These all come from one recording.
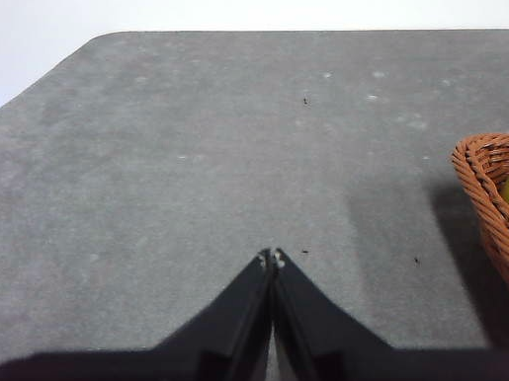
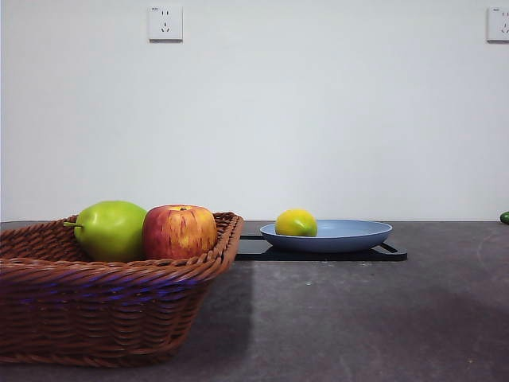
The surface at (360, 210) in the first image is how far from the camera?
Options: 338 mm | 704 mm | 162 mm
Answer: 338 mm
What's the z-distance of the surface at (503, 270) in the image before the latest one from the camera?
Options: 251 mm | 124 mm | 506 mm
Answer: 251 mm
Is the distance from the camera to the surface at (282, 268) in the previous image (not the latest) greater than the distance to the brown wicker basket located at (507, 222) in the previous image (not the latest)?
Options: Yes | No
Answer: No
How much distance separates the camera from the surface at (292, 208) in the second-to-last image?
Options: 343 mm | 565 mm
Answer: 343 mm
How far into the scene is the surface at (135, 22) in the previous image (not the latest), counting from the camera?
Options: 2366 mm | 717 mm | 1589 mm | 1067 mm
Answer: 717 mm
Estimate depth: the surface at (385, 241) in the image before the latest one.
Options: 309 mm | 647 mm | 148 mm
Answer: 309 mm
